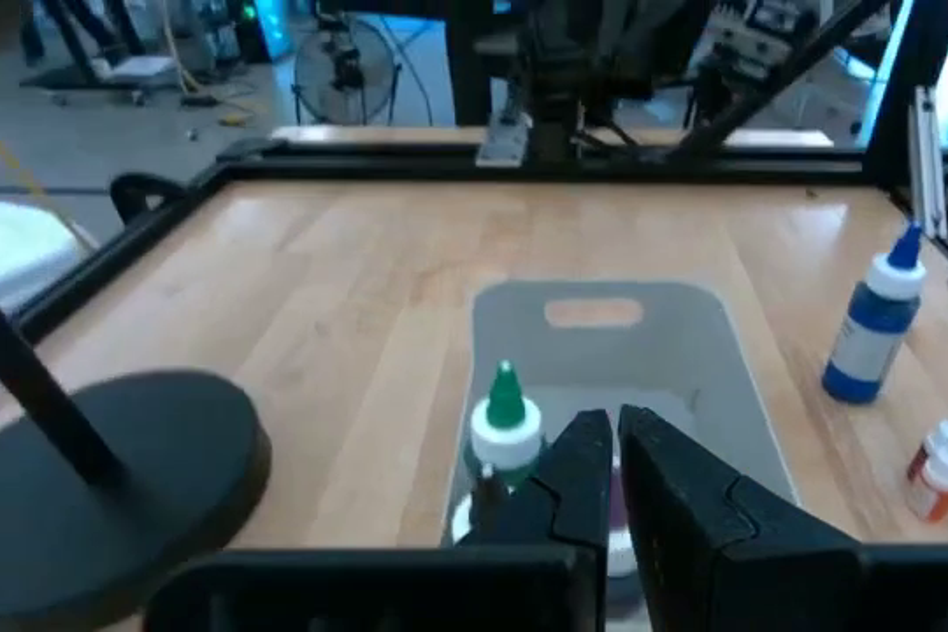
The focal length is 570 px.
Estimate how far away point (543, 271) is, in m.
0.477
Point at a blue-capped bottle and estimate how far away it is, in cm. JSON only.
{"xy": [887, 295], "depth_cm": 30.8}
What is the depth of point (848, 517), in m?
0.292
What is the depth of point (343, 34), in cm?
292.4
